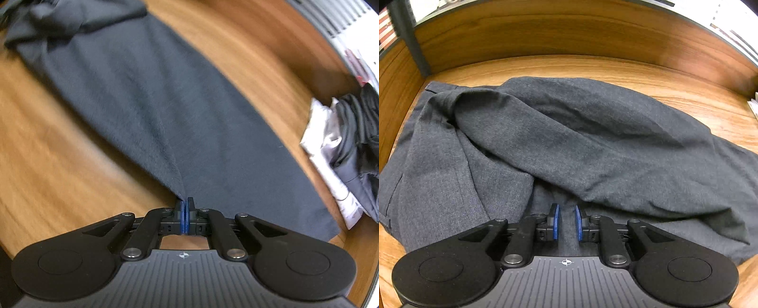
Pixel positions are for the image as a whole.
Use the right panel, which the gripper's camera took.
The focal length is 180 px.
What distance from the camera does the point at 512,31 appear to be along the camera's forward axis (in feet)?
0.80

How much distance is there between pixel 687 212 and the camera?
12.2cm

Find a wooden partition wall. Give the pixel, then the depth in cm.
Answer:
[569,31], 25.7 cm

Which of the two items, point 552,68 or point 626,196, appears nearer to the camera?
point 626,196

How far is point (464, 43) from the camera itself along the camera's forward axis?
0.24 metres

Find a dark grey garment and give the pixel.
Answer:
(569, 142)

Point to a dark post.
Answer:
(410,40)

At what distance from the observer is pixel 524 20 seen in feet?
0.75

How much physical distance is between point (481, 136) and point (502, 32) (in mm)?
239

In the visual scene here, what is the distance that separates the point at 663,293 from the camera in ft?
0.12

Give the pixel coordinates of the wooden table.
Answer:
[616, 68]

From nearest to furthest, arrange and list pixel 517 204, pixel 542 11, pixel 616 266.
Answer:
pixel 616 266
pixel 517 204
pixel 542 11

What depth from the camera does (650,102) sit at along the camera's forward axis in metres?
0.16

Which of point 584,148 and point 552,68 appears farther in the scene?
point 552,68

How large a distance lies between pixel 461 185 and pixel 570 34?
301mm

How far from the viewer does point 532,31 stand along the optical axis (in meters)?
0.25

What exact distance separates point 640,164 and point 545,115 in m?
0.09

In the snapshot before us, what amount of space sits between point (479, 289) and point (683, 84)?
40.4cm

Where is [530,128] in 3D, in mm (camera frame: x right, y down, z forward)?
(-29, -25, 135)

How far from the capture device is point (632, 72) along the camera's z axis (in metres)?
0.27

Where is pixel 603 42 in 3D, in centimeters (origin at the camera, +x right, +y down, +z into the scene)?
(6.8, -22.3, 27.8)
